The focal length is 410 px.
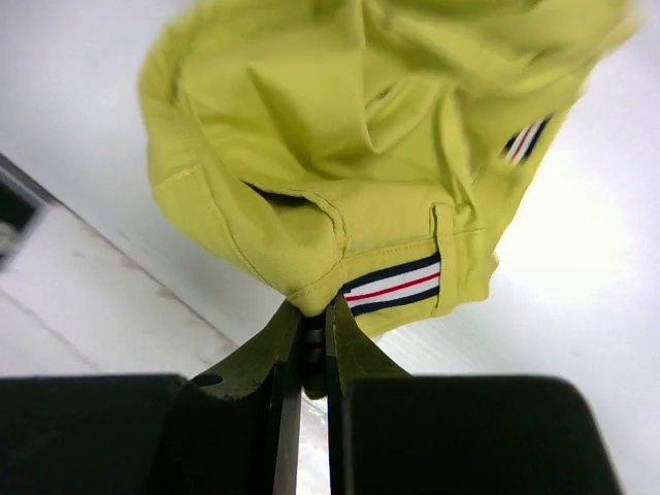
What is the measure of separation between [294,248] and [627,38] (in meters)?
0.372

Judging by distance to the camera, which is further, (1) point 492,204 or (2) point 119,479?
(1) point 492,204

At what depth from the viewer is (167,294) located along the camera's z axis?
0.360 meters

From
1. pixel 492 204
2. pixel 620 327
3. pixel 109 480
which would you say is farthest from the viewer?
pixel 620 327

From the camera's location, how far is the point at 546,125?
29.0 centimetres

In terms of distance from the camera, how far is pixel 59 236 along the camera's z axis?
363mm

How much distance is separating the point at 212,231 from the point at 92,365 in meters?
0.299

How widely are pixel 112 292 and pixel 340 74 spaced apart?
28.5 cm

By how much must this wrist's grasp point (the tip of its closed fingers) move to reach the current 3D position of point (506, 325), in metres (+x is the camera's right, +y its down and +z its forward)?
(0.155, 0.045, 0.200)

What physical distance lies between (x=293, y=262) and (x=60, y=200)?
32.9 cm

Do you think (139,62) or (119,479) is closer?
(119,479)

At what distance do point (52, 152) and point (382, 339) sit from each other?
0.339m

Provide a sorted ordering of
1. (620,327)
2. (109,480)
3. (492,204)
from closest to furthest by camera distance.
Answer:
1. (109,480)
2. (492,204)
3. (620,327)

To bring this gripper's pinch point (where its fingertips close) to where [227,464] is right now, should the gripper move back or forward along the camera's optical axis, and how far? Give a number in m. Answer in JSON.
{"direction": "back", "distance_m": 0.107}

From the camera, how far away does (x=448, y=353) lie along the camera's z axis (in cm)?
35.1

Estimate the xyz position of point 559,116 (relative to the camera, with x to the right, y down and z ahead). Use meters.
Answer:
(0.165, -0.098, 0.293)

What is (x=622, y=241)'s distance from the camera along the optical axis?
13.51 inches

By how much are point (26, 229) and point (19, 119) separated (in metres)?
0.100

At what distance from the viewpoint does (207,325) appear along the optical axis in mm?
359

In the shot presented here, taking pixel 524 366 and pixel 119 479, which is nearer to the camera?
pixel 119 479

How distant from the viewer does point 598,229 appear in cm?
34.4

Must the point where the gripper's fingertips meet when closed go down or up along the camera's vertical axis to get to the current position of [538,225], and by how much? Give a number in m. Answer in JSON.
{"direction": "up", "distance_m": 0.041}

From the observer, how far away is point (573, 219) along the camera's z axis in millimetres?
344

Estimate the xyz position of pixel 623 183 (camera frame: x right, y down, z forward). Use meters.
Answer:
(0.247, -0.057, 0.342)

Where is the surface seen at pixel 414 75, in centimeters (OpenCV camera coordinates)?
(4.9, -10.5, 24.4)

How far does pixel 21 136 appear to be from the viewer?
364mm

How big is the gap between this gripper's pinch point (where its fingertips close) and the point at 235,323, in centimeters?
22.8
